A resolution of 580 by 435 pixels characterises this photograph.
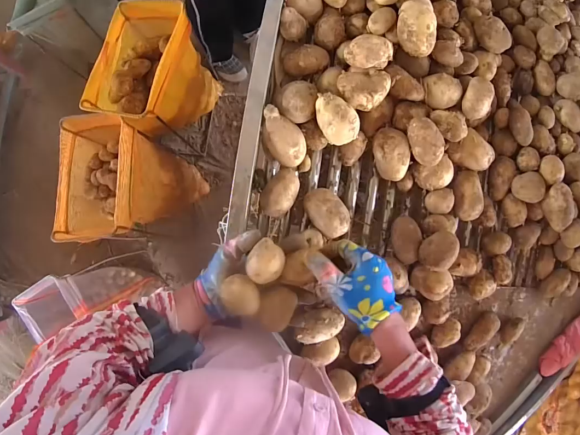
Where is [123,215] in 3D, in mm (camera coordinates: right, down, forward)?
(-374, 0, 692)

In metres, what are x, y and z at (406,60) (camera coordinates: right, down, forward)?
(0.191, -0.250, 0.479)

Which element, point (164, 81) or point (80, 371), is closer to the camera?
point (80, 371)

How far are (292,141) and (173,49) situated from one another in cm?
44.6

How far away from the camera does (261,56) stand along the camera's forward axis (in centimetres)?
44.9

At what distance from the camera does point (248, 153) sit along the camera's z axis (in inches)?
17.90

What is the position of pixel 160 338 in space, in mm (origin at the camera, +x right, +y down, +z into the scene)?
(-154, 148, 365)

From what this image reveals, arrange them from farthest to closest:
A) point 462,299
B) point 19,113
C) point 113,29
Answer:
1. point 19,113
2. point 113,29
3. point 462,299

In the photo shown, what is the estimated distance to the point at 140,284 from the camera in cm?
111.8

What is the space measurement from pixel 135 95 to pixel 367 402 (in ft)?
3.059

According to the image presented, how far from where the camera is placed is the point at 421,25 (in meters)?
0.412

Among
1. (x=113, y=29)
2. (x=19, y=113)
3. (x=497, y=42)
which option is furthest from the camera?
(x=19, y=113)

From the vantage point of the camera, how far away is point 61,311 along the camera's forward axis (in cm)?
82.1

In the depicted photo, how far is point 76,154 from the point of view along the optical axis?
77.5cm

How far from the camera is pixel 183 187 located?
109.7 centimetres

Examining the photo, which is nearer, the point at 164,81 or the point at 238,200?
the point at 238,200

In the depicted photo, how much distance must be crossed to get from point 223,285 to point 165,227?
912mm

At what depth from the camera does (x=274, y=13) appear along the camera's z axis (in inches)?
17.53

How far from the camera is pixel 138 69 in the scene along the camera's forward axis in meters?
0.829

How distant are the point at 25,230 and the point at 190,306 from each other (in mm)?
1297

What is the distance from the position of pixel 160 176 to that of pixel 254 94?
1.917ft

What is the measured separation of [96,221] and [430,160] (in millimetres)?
933
